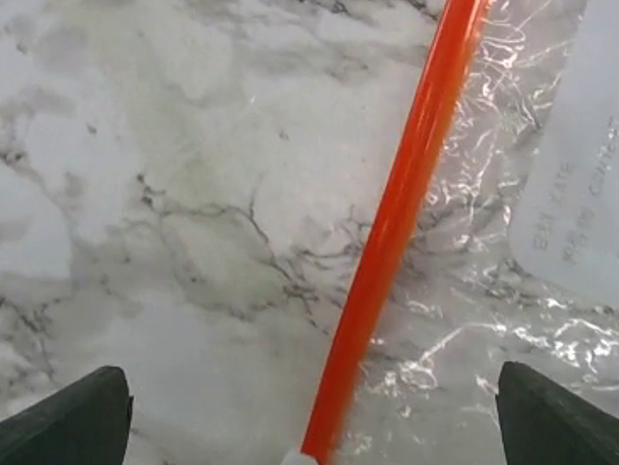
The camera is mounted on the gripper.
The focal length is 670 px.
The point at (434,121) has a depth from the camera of 22.5 centimeters.
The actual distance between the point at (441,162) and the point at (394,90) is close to 3.2 centimeters.
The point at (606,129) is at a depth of 21.8 centimeters.
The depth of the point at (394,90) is 24.5 centimeters.
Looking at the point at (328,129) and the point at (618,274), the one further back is the point at (328,129).
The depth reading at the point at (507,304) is 22.5 centimeters.
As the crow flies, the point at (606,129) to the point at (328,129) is 9.7 centimeters.
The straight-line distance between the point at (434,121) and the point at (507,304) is 6.7 centimeters.
